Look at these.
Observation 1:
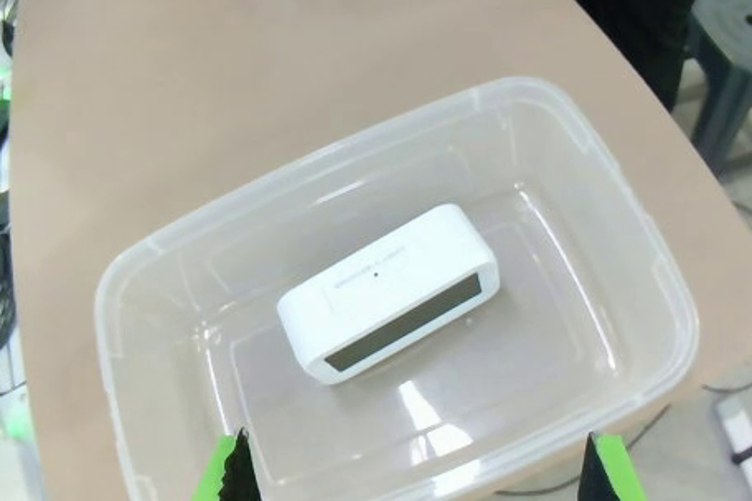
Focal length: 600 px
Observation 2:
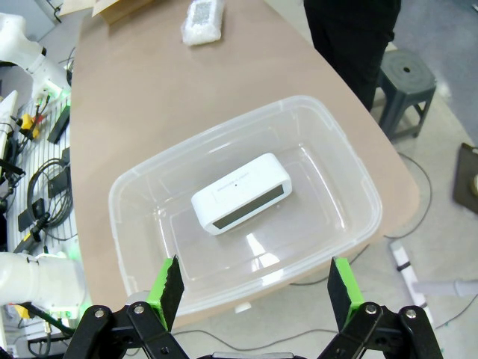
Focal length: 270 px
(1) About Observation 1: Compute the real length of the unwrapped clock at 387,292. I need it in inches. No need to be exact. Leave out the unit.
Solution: 5
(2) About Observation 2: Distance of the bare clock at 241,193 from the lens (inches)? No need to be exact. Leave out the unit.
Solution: 14
